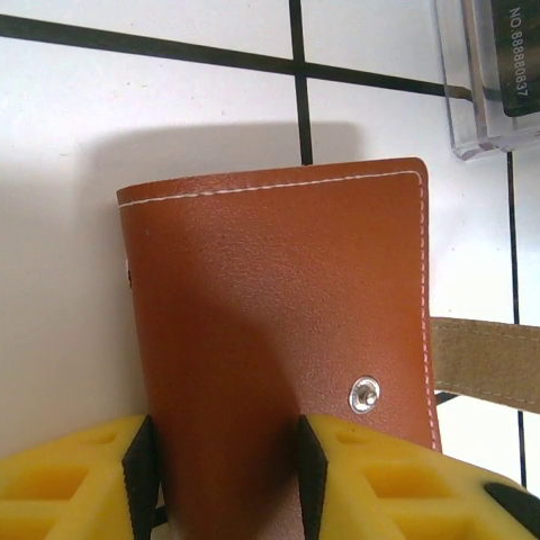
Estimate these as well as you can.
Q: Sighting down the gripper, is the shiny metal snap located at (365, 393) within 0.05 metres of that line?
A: Yes
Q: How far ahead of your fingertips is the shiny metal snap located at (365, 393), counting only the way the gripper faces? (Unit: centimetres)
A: About 0.8 centimetres
